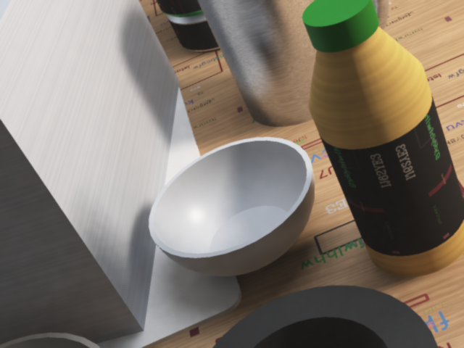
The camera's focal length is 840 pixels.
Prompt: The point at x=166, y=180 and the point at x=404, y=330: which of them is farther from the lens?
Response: point at x=166, y=180

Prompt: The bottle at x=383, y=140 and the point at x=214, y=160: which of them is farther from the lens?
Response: point at x=214, y=160

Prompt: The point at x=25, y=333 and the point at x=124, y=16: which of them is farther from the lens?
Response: point at x=124, y=16

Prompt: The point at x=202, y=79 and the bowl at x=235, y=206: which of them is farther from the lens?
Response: point at x=202, y=79

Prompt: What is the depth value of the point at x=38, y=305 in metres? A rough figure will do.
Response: 0.44

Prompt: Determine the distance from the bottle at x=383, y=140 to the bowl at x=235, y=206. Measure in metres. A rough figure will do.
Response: 0.15

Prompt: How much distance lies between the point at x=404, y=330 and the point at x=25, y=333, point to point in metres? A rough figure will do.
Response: 0.21

